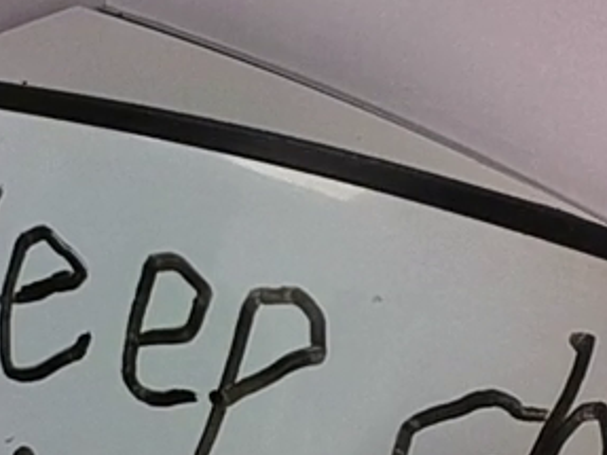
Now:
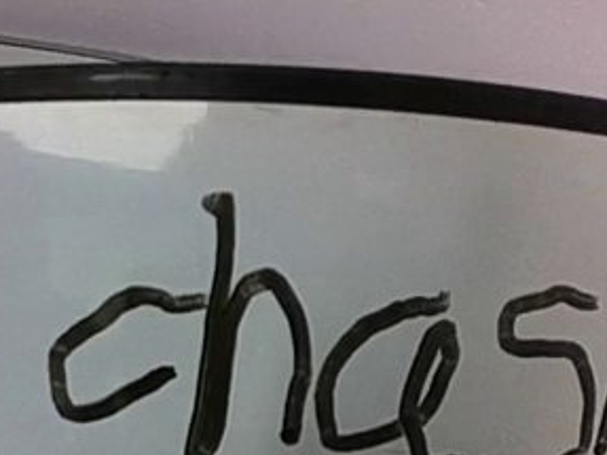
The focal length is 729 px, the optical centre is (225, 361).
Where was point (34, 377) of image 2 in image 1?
[381, 441]
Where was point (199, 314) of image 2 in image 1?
[538, 425]
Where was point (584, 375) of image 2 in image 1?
out of view
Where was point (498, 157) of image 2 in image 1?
out of view
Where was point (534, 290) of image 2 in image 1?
out of view
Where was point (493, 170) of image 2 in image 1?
out of view
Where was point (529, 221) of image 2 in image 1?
out of view
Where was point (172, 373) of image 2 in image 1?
out of view
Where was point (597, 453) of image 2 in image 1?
out of view
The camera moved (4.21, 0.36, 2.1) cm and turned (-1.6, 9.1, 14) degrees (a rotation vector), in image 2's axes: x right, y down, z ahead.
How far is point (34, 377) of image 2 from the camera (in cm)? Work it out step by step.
In image 1: (381, 441)
Lens distortion: small
With the camera's turn undone = (381, 441) rotated by (1.6, -9.1, -14) degrees = (276, 394)
Disparity in x = 276 - 34 = 242 px
Pixels from centre = 276 - 225 = 51 px
Depth = (focal length * move right - pixels from centre * move ahead) / disparity = (729 * 4.21 - 51 * 2.1) / 242 = (3069.09 - 107.1) / 242 = 2961.99 / 242 = 12.2 cm
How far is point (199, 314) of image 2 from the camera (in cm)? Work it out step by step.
In image 1: (538, 425)
Lens distortion: too large to triangulate
Depth ~ 11.3 cm
